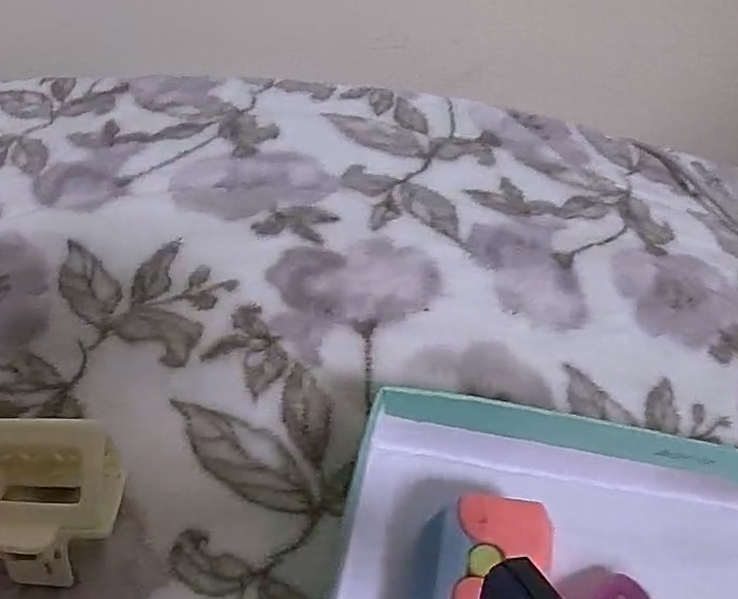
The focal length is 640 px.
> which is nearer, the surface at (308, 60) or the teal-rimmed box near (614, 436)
the teal-rimmed box near (614, 436)
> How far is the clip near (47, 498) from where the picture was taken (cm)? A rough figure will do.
17 centimeters
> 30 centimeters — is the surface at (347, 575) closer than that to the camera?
yes
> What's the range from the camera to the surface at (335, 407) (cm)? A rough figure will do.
22 centimeters
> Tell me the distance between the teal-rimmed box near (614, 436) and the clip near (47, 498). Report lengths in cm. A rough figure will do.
19 centimeters
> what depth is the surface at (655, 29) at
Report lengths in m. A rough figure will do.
0.34 meters
